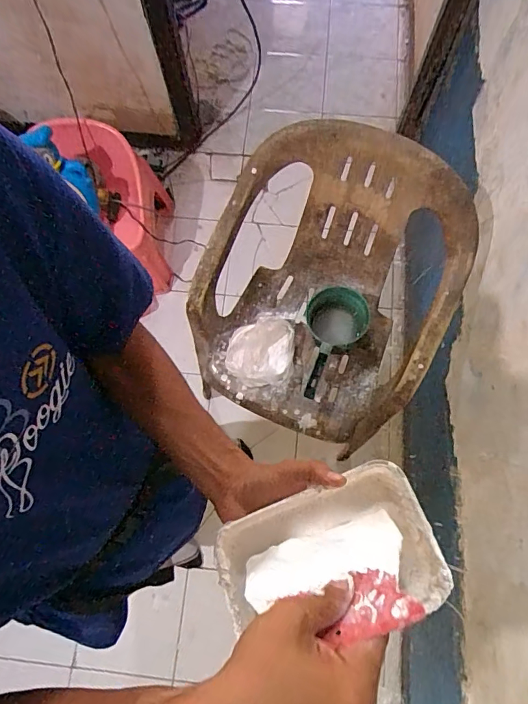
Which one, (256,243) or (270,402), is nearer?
(270,402)

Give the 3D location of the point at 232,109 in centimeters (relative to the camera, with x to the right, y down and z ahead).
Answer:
(-14.2, -108.3, 194.2)

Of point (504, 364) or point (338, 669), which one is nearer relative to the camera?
point (338, 669)

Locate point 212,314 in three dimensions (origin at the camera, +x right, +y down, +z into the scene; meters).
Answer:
(-0.123, -0.091, 1.046)

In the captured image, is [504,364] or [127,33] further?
[127,33]

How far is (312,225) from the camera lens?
107.4 cm

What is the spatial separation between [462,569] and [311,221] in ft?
2.783

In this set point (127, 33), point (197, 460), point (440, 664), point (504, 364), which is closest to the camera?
point (197, 460)

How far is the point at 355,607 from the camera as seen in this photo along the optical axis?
0.289 meters

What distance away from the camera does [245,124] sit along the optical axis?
1835 millimetres

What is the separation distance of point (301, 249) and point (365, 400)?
1.379 ft

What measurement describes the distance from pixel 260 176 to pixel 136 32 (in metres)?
0.786

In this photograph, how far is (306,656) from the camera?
24.5 centimetres

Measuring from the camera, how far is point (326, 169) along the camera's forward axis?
939 millimetres

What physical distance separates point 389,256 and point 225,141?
3.650 ft

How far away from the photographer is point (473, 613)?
84.4 cm

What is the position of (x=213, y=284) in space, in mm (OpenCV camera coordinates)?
(-117, -156, 1008)

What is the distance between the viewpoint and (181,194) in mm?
1806

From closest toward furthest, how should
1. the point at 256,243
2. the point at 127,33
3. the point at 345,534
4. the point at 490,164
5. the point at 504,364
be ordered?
the point at 345,534, the point at 504,364, the point at 490,164, the point at 127,33, the point at 256,243

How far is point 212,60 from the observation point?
200.8 centimetres

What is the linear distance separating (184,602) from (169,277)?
1.085 meters

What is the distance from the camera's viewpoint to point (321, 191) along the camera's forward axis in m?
0.988

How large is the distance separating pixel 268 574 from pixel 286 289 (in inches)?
35.07
